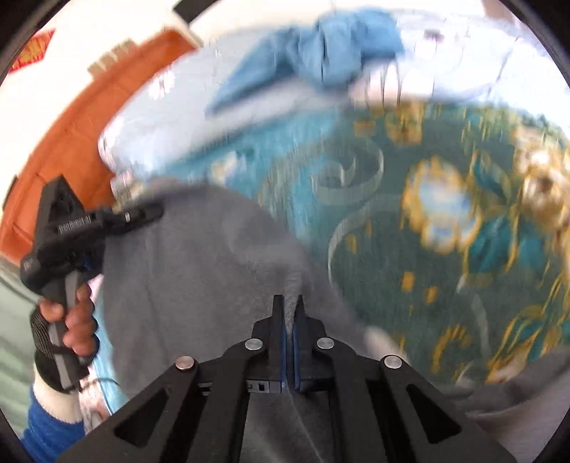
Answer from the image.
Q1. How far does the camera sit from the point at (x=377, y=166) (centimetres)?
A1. 20.5 cm

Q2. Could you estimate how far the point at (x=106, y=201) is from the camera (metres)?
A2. 0.803 m

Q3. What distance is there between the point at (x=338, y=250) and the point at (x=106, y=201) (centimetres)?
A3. 113.3 cm

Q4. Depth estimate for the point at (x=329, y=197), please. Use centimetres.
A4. 22.0 cm

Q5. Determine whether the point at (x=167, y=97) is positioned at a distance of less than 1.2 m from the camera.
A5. yes

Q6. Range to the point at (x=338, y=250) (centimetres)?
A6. 18.7 cm

